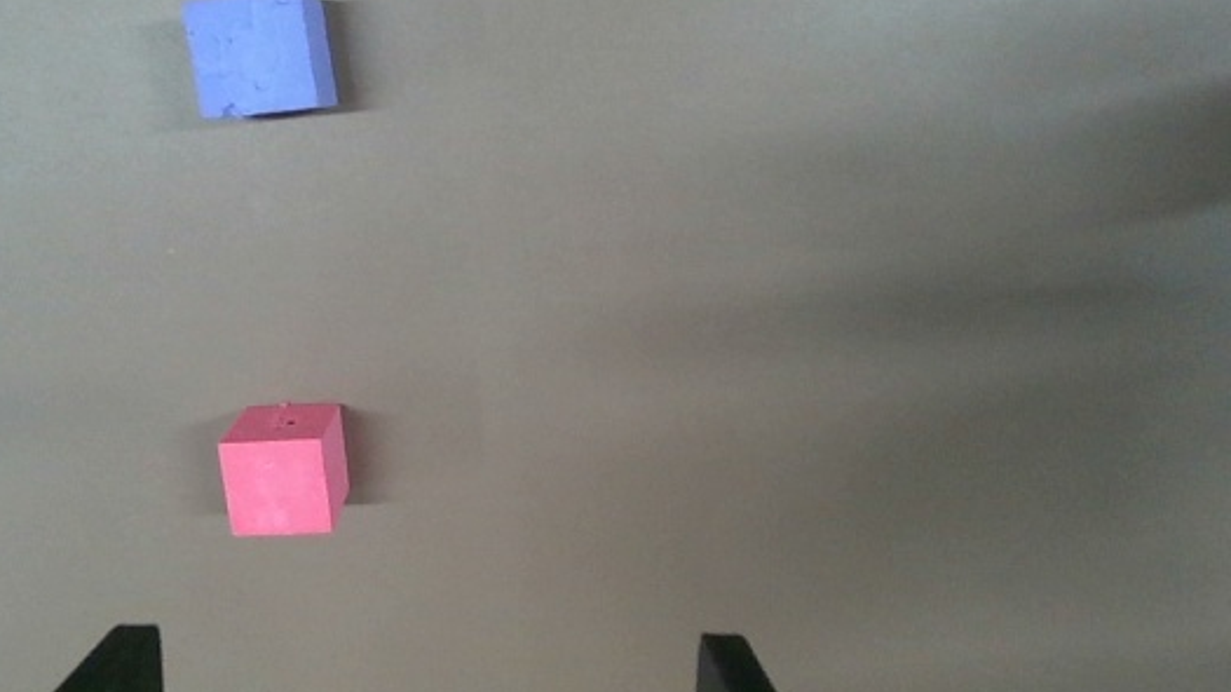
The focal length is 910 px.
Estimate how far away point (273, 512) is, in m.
0.526
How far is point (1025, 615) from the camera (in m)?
0.598
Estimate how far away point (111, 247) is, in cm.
54.4
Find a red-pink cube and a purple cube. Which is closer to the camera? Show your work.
Red-pink cube: at (284, 472), depth ≈ 51.9 cm
Purple cube: at (261, 55), depth ≈ 45.9 cm
Comparison: 45.9 < 51.9
Closer: purple cube
